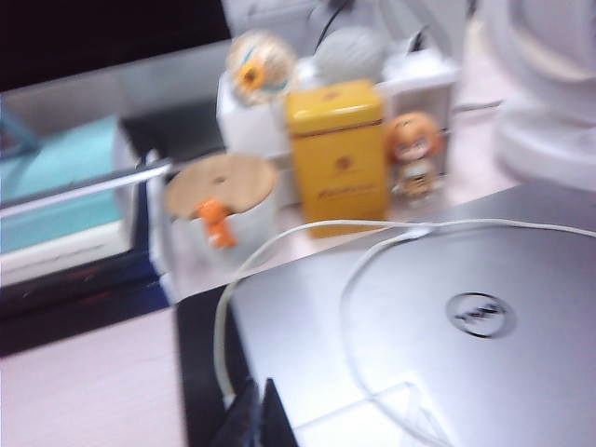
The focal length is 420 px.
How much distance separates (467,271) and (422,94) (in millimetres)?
188

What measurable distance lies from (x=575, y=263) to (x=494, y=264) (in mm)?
59

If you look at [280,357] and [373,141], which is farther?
[373,141]

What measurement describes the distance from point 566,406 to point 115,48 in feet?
1.378

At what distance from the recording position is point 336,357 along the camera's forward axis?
0.298 meters

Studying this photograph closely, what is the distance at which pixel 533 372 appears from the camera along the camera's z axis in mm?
264

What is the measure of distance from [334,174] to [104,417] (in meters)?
0.265

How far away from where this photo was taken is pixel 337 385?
28.0 cm

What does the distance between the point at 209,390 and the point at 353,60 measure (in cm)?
33.0

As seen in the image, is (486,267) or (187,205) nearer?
(486,267)

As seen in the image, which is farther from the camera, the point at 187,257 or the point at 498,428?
the point at 187,257

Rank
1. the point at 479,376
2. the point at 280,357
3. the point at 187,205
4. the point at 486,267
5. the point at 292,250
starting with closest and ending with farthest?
the point at 479,376, the point at 280,357, the point at 486,267, the point at 187,205, the point at 292,250

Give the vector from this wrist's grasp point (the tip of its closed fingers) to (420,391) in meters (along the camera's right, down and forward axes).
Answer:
(0.082, 0.069, 0.171)

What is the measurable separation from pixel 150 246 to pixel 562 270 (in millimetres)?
340

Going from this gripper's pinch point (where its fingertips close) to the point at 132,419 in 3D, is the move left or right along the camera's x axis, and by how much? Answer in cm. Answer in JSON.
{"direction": "left", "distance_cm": 11.4}

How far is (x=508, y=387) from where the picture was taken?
0.260m

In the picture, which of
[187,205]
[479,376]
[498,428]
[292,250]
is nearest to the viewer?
[498,428]

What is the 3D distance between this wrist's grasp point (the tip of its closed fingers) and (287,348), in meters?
0.221

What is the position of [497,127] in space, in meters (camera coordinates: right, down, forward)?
(0.217, -0.106, 0.475)

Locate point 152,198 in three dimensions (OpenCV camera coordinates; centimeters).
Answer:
(-15.3, -2.4, 43.0)

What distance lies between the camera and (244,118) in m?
0.417

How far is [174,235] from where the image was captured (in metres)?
0.477

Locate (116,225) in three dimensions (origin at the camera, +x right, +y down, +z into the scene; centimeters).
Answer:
(-16.3, 0.3, 37.1)

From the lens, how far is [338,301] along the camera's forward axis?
0.339 m

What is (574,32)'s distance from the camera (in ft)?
1.057

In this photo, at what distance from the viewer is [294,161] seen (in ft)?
1.242

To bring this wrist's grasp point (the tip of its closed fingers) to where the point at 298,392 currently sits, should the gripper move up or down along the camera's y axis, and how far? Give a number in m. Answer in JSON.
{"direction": "down", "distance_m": 0.075}
